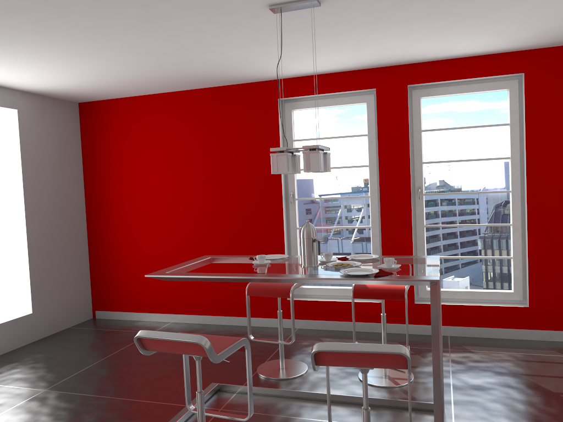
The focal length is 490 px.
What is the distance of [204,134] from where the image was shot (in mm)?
5319

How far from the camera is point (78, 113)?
5810 mm

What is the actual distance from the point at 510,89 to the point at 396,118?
1039 mm

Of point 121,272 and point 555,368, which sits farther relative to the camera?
point 121,272

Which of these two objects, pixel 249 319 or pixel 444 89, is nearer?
pixel 249 319

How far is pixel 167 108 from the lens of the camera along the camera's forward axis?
17.8ft

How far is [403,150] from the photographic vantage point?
468cm

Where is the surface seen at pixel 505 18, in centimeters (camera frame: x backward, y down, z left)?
(-343, -135, -157)

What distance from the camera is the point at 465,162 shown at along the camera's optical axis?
4631 millimetres

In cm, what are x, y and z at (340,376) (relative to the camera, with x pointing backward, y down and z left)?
(-380, 129, -46)

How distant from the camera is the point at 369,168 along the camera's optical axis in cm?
490

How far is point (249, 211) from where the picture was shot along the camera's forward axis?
5.21m

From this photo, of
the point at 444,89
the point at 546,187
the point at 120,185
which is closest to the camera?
the point at 546,187

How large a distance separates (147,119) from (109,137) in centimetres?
54

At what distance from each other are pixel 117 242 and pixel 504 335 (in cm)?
426

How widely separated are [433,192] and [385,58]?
1.36 meters

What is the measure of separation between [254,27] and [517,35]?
6.91 feet

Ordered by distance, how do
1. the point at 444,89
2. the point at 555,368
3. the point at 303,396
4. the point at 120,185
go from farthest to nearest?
the point at 120,185, the point at 444,89, the point at 555,368, the point at 303,396

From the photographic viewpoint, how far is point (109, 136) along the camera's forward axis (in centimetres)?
570

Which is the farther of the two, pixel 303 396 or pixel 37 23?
pixel 303 396

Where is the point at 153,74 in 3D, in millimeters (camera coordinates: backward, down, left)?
(-4572, -1281, 1204)

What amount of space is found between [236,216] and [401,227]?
1743mm

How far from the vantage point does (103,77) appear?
4.61m
